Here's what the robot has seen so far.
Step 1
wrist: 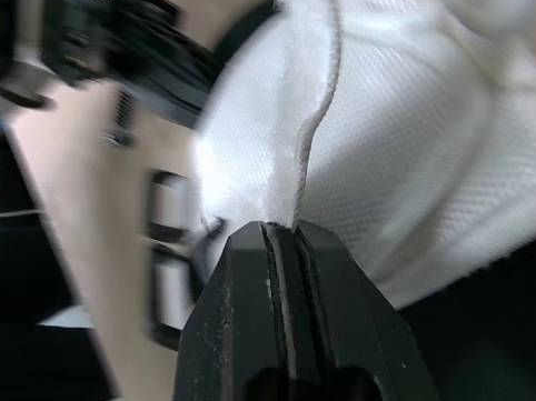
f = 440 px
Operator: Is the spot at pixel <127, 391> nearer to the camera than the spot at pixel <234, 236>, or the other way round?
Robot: The spot at pixel <234, 236>
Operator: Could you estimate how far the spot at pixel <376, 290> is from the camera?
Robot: Around 2.8 inches
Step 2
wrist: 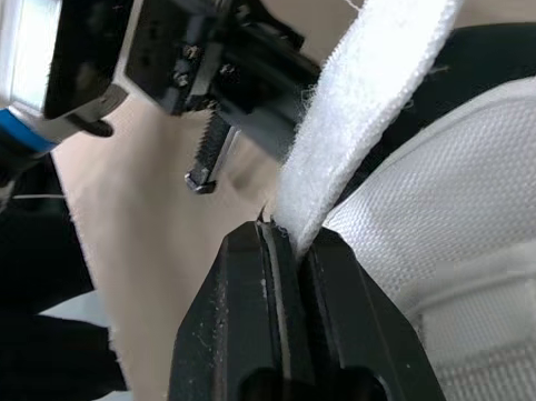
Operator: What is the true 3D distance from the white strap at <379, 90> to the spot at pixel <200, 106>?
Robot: Around 3.9 inches
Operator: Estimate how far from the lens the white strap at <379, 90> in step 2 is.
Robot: Around 2.5 inches
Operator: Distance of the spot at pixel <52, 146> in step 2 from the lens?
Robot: Around 8.6 inches
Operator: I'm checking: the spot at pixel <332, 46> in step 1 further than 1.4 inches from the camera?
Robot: Yes
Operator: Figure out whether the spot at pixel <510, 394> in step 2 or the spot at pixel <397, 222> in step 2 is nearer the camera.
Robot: The spot at pixel <510, 394> in step 2
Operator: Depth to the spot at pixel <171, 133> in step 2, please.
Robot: Around 10.9 inches
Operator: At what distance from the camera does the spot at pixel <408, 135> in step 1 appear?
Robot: Around 3.7 inches
